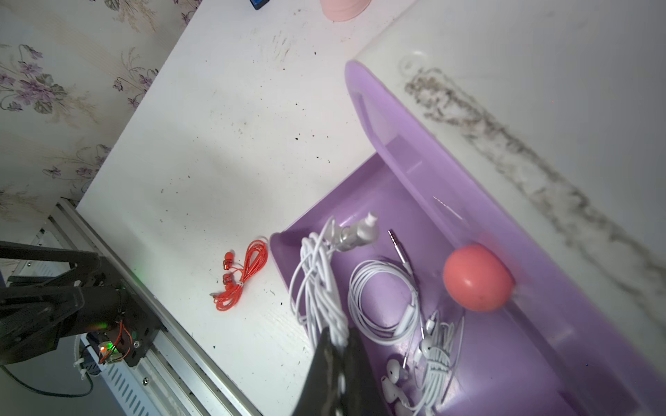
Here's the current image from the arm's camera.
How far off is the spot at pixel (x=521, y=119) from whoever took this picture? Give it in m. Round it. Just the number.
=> 0.06
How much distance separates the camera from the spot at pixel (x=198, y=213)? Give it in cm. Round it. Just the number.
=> 39
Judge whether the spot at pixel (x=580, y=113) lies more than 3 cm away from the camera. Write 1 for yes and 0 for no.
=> 1
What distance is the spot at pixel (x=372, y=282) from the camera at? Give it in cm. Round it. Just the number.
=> 21
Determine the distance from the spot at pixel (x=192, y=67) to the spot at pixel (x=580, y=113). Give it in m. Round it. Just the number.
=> 0.60
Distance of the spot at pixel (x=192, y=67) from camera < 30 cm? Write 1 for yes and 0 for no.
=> 0
